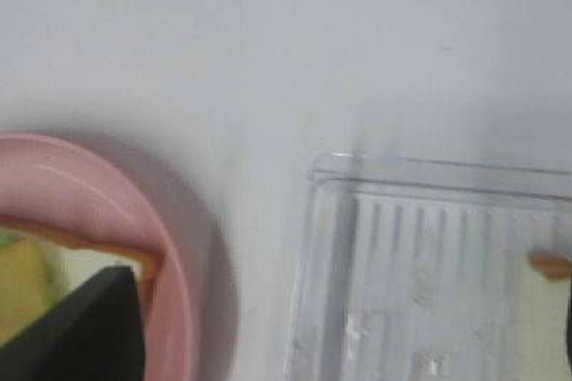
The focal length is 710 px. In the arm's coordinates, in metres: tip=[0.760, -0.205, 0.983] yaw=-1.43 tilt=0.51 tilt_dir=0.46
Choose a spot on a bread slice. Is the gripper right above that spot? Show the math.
Bread slice: at (72, 259)
Where the gripper would land: (412, 240)
Gap right in the image ≈ -0.165 m
Gap up in the image ≈ -0.011 m
Image right, in the arm's axes = (cos(yaw), sin(yaw)) = (cos(-1.43), sin(-1.43)) = (0.140, -0.990)
Image up, in the arm's axes = (-sin(yaw), cos(yaw)) = (0.990, 0.140)
Move = gap right · image right + gap up · image up = -0.165 · (0.140, -0.990) + (-0.011) · (0.990, 0.140) = (-0.034, 0.162) m
New position = tip + move = (0.760, -0.205) + (-0.034, 0.162) = (0.726, -0.043) m
Distance to move = √((-0.034)² + 0.162²) = 0.166 m
Lined up (within 0.02 m)? 0.166 ≥ 0.02, so no
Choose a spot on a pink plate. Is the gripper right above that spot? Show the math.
Pink plate: at (31, 176)
Where the gripper would land: (412, 240)
Gap right in the image ≈ -0.199 m
Gap up in the image ≈ 0.031 m
Image right, in the arm's axes = (cos(yaw), sin(yaw)) = (cos(-1.43), sin(-1.43)) = (0.140, -0.990)
Image up, in the arm's axes = (-sin(yaw), cos(yaw)) = (0.990, 0.140)
Move = gap right · image right + gap up · image up = -0.199 · (0.140, -0.990) + 0.031 · (0.990, 0.140) = (0.003, 0.201) m
New position = tip + move = (0.760, -0.205) + (0.003, 0.201) = (0.763, -0.004) m
Distance to move = √(0.003² + 0.201²) = 0.201 m
Lined up (within 0.02 m)? 0.201 ≥ 0.02, so no
